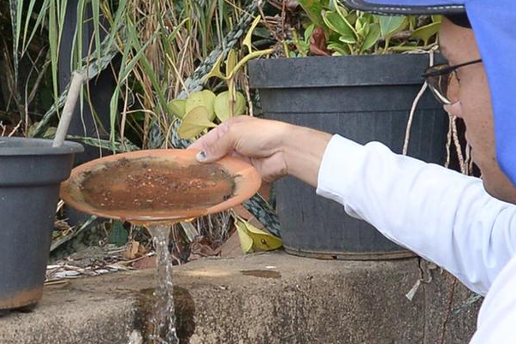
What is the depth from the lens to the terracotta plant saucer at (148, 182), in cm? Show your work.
Edge pixels: (60, 186), (260, 186)
Actual size parallel to the image plane ≈ 37.5 cm
Size in pixels = 260 - 60 = 200 px
Focal length ≈ 1130 px
Depth = focal length · actual size / size in pixels = 1130 · 37.5 / 200 = 211.9 cm
